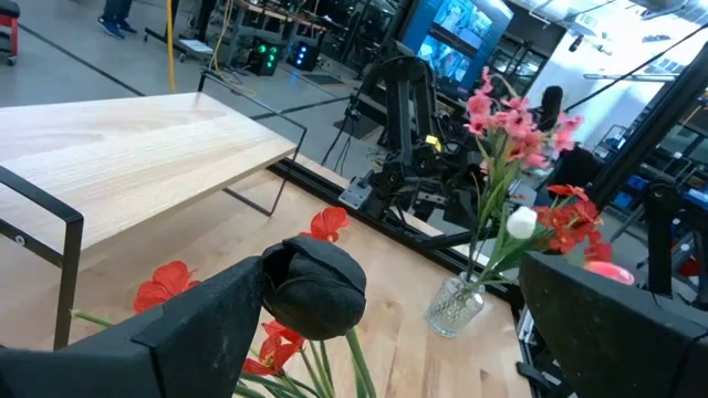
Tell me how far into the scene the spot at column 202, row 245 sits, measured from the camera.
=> Roughly 51.7 centimetres.
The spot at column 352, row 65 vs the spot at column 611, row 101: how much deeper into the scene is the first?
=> By about 113.0 centimetres.
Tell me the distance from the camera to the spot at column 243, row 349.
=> Its depth is about 9.1 centimetres.
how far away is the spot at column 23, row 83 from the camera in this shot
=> That's 223.4 centimetres.
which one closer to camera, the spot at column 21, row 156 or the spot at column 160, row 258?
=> The nearer one is the spot at column 21, row 156.
